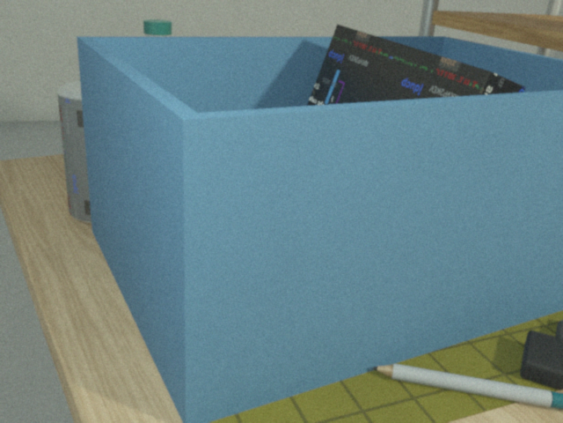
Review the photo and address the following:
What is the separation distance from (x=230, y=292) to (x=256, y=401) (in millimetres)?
78

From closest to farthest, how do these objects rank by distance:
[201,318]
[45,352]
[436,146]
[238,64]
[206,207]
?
[206,207], [201,318], [436,146], [238,64], [45,352]

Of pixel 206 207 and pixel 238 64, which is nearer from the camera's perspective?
pixel 206 207

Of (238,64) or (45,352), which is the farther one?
(45,352)

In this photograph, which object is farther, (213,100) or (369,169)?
(213,100)

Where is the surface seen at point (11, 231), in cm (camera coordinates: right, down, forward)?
(-25.2, 1.9, 53.5)

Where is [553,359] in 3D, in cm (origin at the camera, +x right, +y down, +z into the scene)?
(17.1, 9.3, 36.0)

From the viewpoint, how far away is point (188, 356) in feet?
0.95

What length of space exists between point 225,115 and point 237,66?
274 mm

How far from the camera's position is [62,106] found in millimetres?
490

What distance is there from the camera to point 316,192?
0.29 m

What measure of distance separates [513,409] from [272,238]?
7.23 inches

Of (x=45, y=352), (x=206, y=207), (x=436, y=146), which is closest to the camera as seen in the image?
(x=206, y=207)

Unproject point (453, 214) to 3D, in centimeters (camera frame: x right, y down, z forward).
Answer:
(10.3, 0.2, 34.2)

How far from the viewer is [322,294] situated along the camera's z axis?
0.32 meters

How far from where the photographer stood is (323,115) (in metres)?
0.27

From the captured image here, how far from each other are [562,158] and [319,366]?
0.672 ft

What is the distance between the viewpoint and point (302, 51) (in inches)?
21.04

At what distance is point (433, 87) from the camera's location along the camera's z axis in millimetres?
400

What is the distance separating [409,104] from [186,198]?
0.411 feet

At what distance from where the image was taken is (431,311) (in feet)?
1.21

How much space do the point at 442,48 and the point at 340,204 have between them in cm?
38.1

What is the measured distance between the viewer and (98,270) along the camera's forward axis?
457mm
